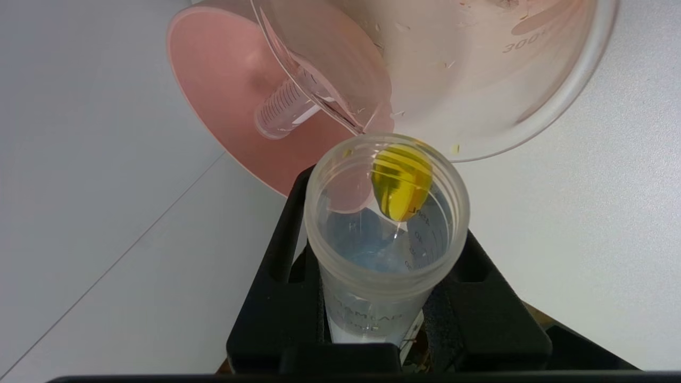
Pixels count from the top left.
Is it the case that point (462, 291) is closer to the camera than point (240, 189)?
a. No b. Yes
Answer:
b
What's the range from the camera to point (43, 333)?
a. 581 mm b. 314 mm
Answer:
b
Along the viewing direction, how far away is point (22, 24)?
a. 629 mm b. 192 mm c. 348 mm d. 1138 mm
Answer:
b
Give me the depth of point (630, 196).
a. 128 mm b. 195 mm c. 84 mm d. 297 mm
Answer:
b
